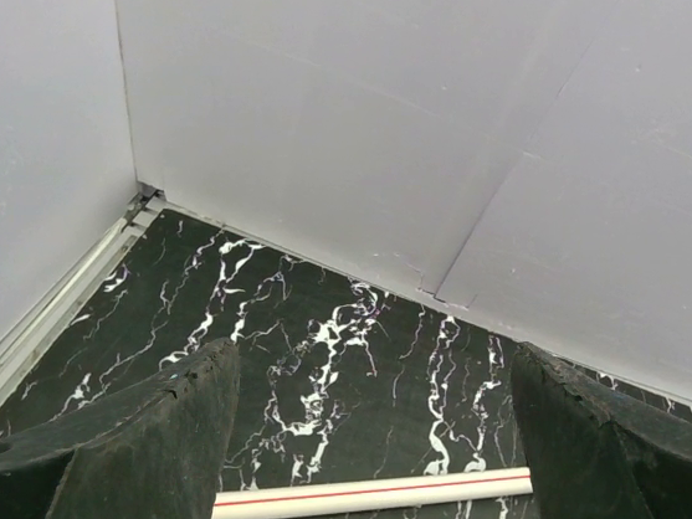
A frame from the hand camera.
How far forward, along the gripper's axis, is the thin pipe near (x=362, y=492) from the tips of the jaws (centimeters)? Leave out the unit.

8.4

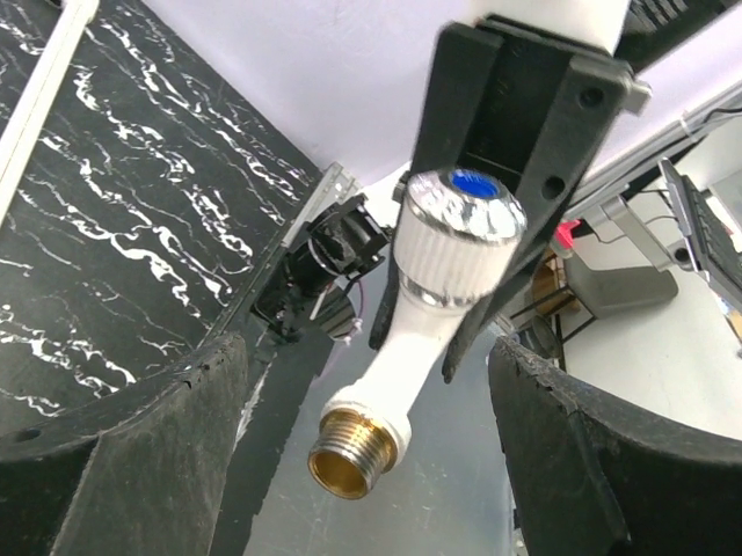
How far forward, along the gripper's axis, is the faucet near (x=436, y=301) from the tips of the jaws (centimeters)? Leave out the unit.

1.5

